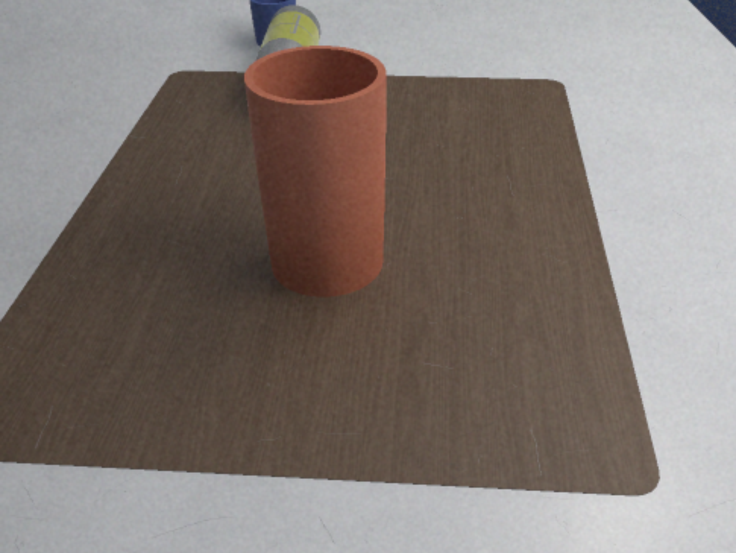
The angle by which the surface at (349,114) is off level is 89°.
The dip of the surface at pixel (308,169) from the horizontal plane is 89°.
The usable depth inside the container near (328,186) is 0.113 m.
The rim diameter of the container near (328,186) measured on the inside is 0.063 m.
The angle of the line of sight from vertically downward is 52°.
